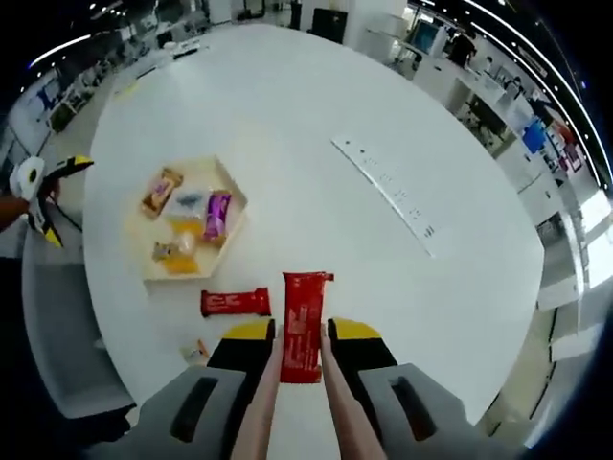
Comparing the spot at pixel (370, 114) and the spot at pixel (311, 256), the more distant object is the spot at pixel (370, 114).
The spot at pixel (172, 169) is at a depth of 11.6 inches.
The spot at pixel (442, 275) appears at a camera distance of 11.4 inches.
